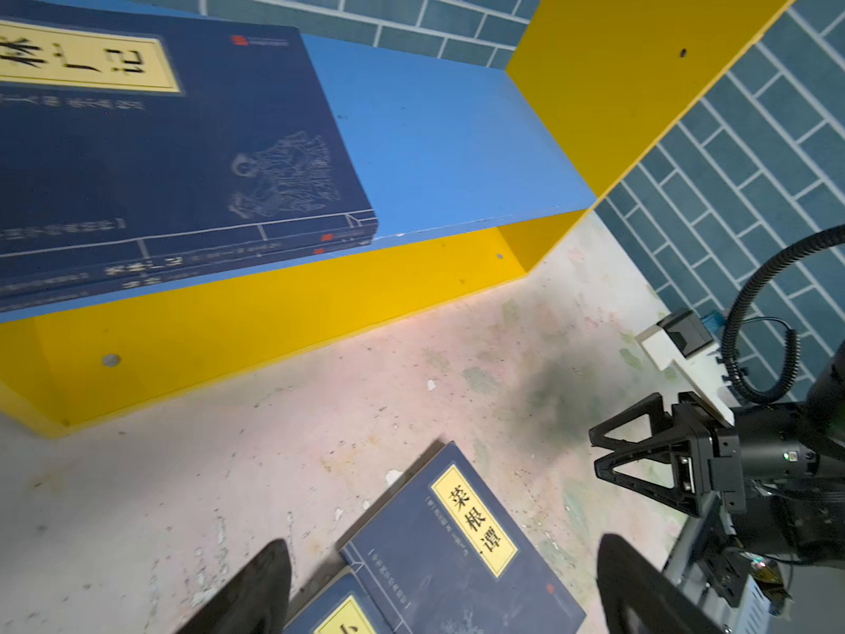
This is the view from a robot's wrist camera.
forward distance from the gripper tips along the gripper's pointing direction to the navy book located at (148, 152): 12.5 cm
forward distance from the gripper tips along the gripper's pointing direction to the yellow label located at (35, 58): 13.0 cm
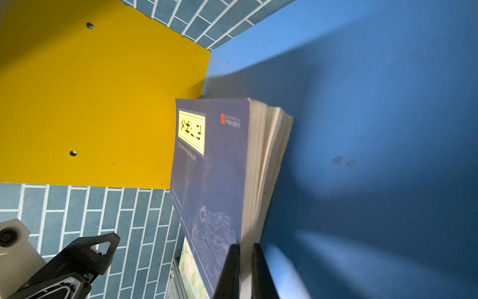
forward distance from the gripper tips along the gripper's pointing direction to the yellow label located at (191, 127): 10.3 cm
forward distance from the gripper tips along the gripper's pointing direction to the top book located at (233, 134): 3.1 cm
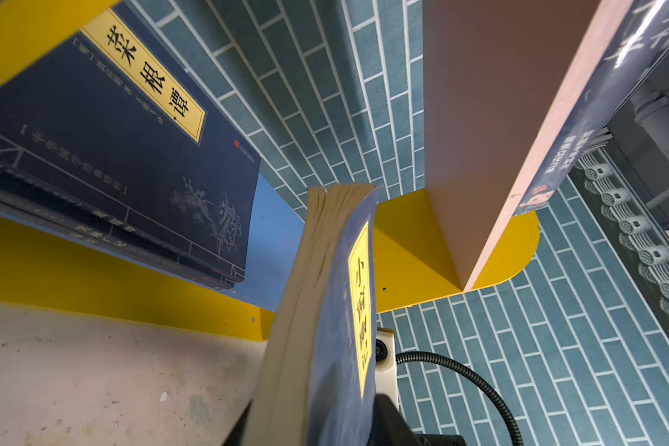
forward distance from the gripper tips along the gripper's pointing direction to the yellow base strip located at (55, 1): 3.1 cm
